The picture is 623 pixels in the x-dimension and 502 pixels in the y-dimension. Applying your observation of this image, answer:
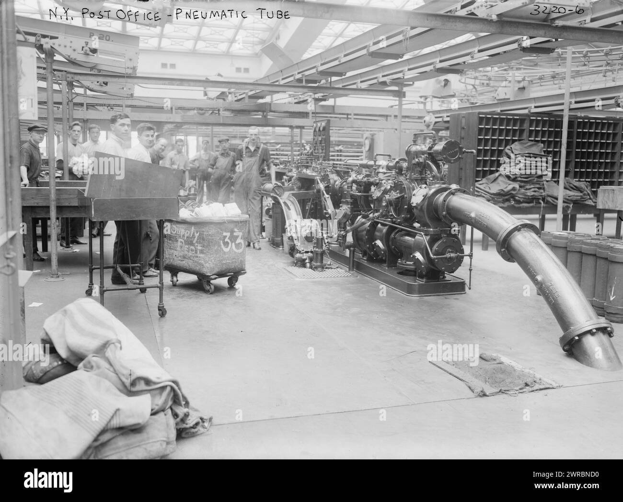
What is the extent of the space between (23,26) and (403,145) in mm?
8811

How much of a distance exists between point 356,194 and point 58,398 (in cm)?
561

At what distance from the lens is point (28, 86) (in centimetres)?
369

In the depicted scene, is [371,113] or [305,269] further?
[371,113]

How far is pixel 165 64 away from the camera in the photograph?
69.0 feet

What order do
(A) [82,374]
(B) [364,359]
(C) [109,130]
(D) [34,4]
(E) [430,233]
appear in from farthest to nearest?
(D) [34,4]
(C) [109,130]
(E) [430,233]
(B) [364,359]
(A) [82,374]

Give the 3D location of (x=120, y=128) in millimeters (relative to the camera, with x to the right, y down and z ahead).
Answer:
(-2059, -1315, 6348)

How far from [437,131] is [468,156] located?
565 centimetres

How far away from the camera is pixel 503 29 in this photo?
5.47m

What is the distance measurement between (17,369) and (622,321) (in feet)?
16.2

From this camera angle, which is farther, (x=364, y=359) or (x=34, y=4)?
(x=34, y=4)

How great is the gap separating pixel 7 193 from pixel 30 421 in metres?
1.11

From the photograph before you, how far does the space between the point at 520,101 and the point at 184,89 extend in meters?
11.3

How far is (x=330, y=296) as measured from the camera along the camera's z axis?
635 cm

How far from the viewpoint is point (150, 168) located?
5293 mm

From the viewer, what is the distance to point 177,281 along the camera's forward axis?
6.72 meters

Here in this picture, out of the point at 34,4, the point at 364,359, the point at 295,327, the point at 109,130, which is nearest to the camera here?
the point at 364,359

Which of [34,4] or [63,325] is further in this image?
[34,4]

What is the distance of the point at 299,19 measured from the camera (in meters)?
16.3

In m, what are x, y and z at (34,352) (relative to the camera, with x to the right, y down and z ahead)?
(-1.57, 0.58, 3.35)

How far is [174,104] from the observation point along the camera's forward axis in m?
12.7

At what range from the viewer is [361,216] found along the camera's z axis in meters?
7.82

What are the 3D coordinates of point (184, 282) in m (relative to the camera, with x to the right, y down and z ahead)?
(-1.48, 0.36, 6.87)
